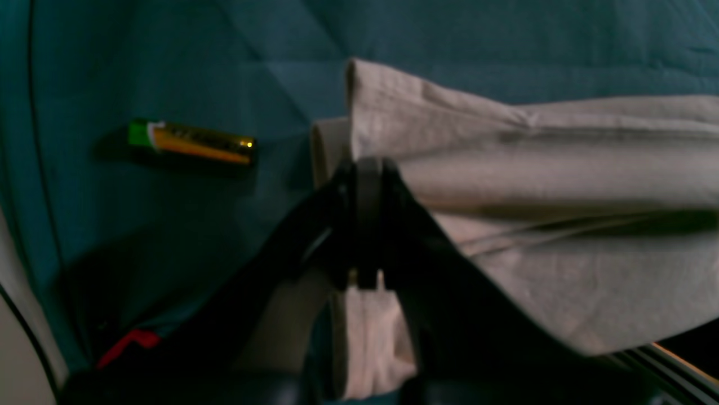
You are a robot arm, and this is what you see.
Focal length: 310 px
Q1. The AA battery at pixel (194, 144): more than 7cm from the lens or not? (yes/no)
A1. Yes

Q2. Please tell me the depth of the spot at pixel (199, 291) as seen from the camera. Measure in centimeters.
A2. It's 15.7cm away.

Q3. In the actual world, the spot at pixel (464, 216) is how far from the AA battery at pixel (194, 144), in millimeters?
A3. My estimate is 133mm.

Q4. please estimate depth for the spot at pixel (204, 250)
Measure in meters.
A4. It's about 0.154m away.

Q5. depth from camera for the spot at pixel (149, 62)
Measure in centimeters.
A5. 13.9cm, roughly.

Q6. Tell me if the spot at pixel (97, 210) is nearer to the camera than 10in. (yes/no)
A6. Yes

